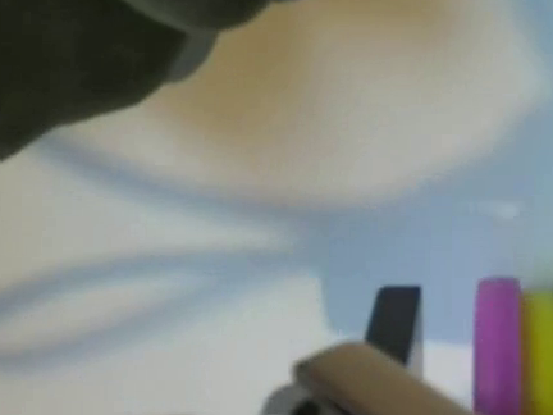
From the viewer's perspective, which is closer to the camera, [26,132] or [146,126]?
[26,132]

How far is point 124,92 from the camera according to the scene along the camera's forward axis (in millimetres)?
162

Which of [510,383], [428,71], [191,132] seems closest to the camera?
[510,383]

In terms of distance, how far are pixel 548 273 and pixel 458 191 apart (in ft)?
0.079

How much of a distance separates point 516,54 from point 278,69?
0.043 meters

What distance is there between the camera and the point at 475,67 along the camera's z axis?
157 mm

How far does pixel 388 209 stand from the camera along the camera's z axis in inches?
7.01

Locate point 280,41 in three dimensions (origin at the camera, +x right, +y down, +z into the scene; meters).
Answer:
(0.001, -0.029, 0.168)

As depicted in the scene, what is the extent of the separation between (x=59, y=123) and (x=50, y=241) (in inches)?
2.07

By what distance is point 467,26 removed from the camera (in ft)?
0.505

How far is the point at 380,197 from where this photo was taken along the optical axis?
177 mm

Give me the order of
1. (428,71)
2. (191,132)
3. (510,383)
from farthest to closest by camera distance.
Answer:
(191,132) → (428,71) → (510,383)

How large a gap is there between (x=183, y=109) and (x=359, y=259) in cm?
4.3

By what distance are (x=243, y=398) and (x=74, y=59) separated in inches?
3.66

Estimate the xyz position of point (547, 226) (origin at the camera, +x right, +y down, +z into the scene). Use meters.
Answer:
(0.049, 0.004, 0.168)

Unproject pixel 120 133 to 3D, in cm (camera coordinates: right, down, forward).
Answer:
(-2.8, -1.4, 18.9)

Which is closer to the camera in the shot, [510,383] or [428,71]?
[510,383]

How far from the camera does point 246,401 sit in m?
0.217

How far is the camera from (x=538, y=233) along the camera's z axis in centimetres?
17.0

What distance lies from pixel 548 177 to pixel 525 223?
0.011 m

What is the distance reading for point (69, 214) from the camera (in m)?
0.204

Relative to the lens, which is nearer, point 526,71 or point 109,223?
point 526,71

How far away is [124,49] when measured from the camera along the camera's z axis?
0.155 meters
